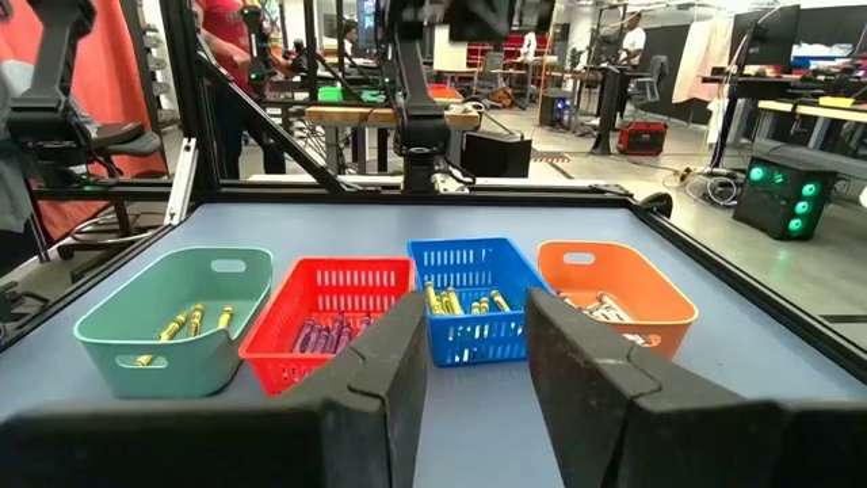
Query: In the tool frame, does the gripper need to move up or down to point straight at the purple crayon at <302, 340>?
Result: Down
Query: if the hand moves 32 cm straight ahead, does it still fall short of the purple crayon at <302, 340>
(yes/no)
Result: No
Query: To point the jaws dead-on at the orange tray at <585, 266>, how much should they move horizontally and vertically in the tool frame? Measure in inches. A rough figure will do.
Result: Right by 6 in, down by 5 in
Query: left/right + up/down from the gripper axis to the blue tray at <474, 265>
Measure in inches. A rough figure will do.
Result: Right by 1 in, down by 5 in
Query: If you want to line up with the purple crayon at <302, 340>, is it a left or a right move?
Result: Left
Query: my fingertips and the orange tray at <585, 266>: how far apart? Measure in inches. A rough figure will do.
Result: 15 in
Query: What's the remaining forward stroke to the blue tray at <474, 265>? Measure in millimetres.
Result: 344 mm
